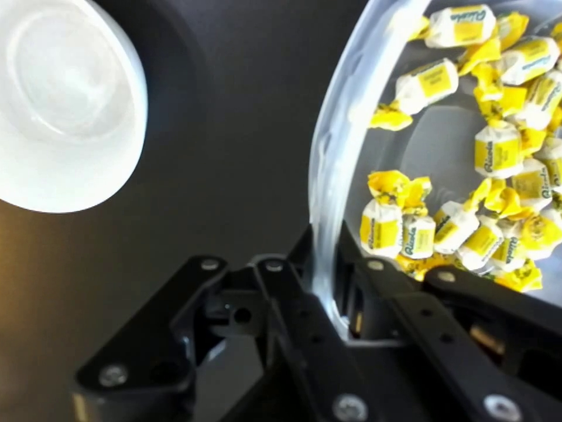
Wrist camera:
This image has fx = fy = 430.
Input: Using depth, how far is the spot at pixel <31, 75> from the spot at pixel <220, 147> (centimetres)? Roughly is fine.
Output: Roughly 16 cm.
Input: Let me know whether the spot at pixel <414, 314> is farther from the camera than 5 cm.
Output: Yes.
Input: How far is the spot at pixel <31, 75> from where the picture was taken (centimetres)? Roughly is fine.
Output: Roughly 32 cm.
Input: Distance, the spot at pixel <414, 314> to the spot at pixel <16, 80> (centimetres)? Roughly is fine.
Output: Roughly 35 cm.
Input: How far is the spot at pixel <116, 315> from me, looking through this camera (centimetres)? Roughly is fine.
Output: Roughly 45 cm.
